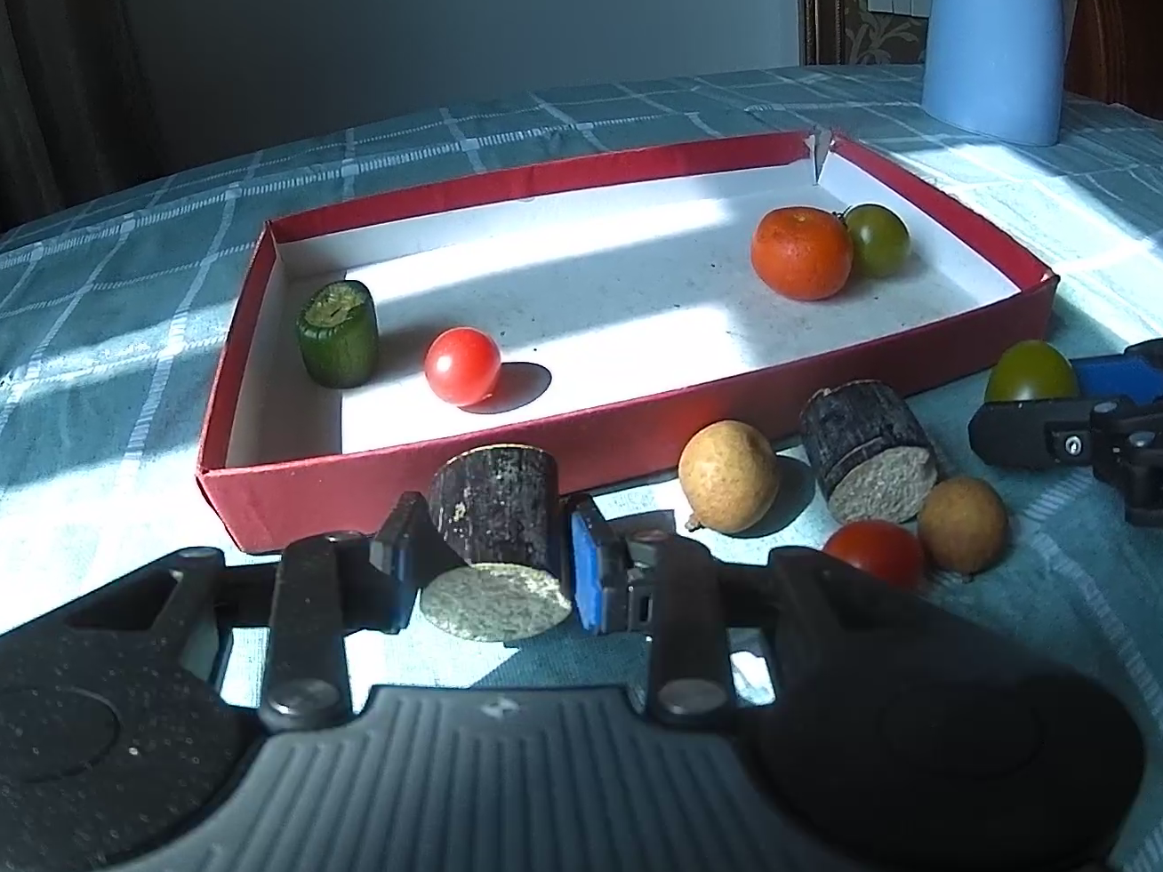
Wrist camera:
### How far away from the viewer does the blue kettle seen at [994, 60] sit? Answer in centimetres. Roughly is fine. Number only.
42

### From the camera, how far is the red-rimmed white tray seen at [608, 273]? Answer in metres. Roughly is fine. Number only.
0.30

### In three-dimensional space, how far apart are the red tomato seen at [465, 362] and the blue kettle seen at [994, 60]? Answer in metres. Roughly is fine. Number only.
0.56

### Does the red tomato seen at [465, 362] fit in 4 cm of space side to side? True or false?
true

